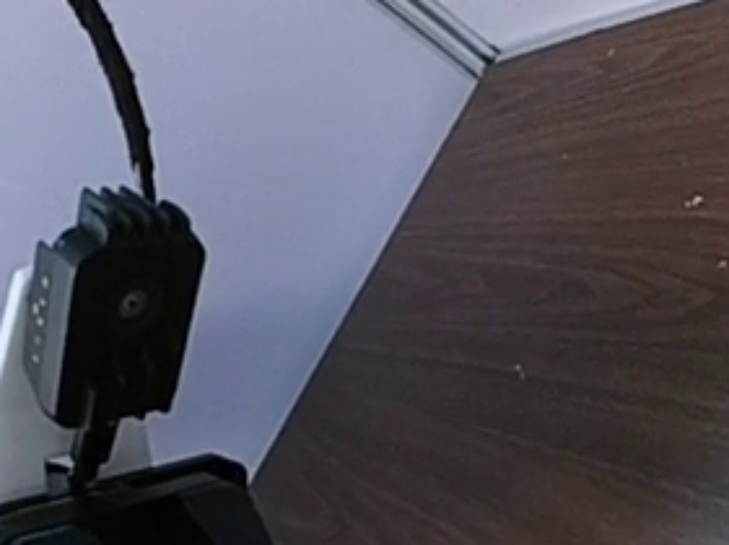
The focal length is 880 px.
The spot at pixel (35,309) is 26.6 centimetres above the table.
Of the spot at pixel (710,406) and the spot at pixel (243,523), the spot at pixel (243,523) is higher.
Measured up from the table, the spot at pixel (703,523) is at 0.0 centimetres.
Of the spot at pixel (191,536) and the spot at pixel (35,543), the spot at pixel (35,543) is higher.
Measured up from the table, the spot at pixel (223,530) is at 20.0 centimetres.
